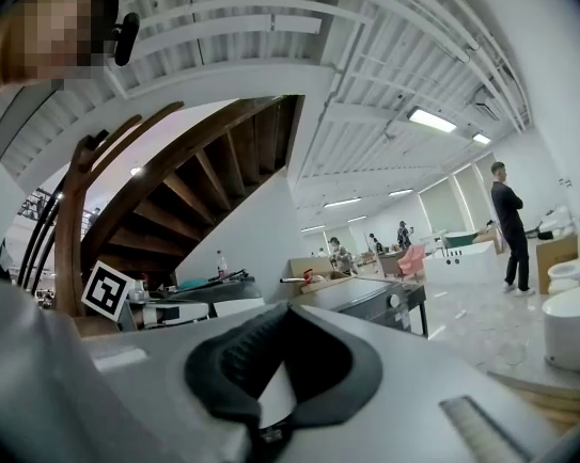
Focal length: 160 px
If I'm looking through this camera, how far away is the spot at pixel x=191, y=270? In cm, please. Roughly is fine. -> 188
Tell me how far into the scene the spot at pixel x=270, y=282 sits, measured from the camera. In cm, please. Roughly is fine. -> 210
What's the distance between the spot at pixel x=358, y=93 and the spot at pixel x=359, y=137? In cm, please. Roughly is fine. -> 87
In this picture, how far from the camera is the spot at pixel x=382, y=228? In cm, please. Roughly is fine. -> 531
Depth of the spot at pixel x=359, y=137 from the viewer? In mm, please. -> 2180
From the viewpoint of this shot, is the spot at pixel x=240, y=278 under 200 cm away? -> yes
